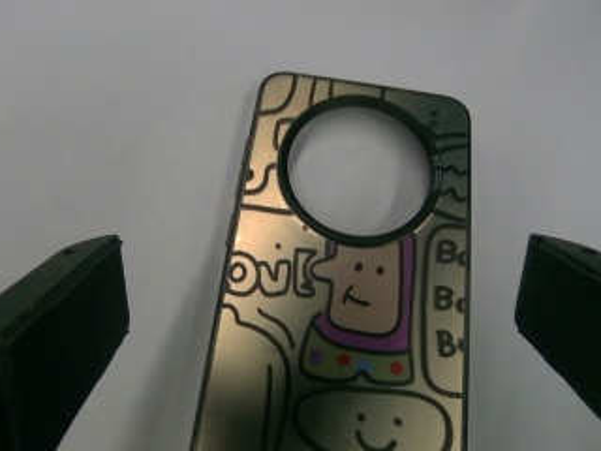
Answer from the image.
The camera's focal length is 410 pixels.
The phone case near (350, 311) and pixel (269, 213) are 4.1 centimetres apart.
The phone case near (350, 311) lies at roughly 12.8 centimetres from the camera.
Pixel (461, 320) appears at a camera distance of 12.9 centimetres.
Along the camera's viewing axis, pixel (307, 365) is 12.2 centimetres out.
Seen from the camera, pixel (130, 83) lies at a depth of 15.5 centimetres.
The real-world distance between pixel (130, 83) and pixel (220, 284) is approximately 8.9 centimetres.
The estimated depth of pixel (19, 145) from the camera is 14.5 centimetres.
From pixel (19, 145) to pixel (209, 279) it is 8.8 centimetres.
